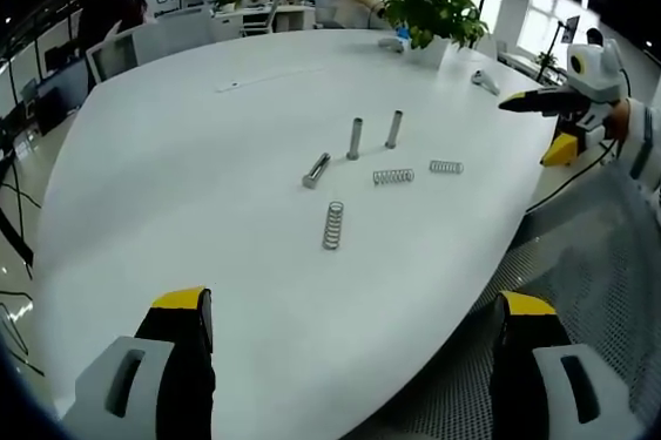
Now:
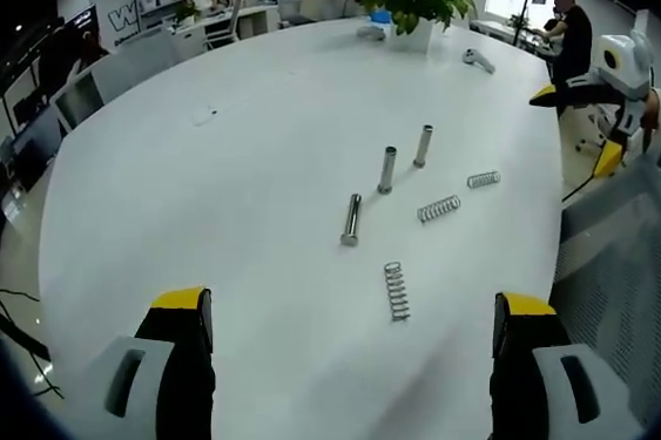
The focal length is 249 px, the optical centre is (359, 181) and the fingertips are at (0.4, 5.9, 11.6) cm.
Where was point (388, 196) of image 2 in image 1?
[354, 162]
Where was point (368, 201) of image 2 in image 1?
[336, 161]
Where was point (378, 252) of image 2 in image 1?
[330, 198]
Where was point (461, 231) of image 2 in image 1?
[410, 200]
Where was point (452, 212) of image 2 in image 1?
[405, 183]
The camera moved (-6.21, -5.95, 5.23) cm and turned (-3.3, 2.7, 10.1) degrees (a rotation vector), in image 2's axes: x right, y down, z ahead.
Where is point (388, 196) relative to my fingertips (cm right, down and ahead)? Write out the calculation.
Same point in image 1: (354, 162)
Lens distortion: small
Corrected for the turn = (354, 162) rotated by (3.3, -2.7, -10.1) degrees = (338, 150)
Shift in x = 338 - 388 = -50 px
Pixels from centre = 338 - 359 = -21 px
Depth = (focal length · move right - pixels from centre · move ahead) / shift = (249 · (-6.21) - (-21) · 5.23) / (-50) = (-1546.29 - (-109.83)) / (-50) = -1436.46 / (-50) = 28.7 cm
Right of the camera = (x - centre x) · depth / focal length = (388 - 359) · 28.7 / 249 = 3.3 cm
Down from the camera = (y - centre y) · depth / focal length = (196 - 181) · 28.7 / 249 = 1.7 cm
Offset = (right, down, depth) - fingertips = (3.3, 1.7, 28.7) - (0.4, 5.9, 11.6) = (2.9, -4.2, 17.1) cm
Between the fingers? no
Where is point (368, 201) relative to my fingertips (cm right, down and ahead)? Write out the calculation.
Same point in image 1: (336, 161)
Lens distortion: small
Corrected for the turn = (336, 161) rotated by (3.3, -2.7, -10.1) degrees = (320, 152)
Shift in y = 152 - 201 = -49 px
Pixels from centre = 152 - 181 = -29 px
Depth = (focal length · move down - pixels from centre · move ahead) / shift = (249 · (-5.95) - (-29) · 5.23) / (-49) = (-1481.55 - (-151.67)) / (-49) = -1329.88 / (-49) = 27.1 cm
Right of the camera = (x - centre x) · depth / focal length = (368 - 359) · 27.1 / 249 = 1.0 cm
Down from the camera = (y - centre y) · depth / focal length = (201 - 181) · 27.1 / 249 = 2.2 cm
Offset = (right, down, depth) - fingertips = (1.0, 2.2, 27.1) - (0.4, 5.9, 11.6) = (0.6, -3.7, 15.5) cm
Between the fingers? no
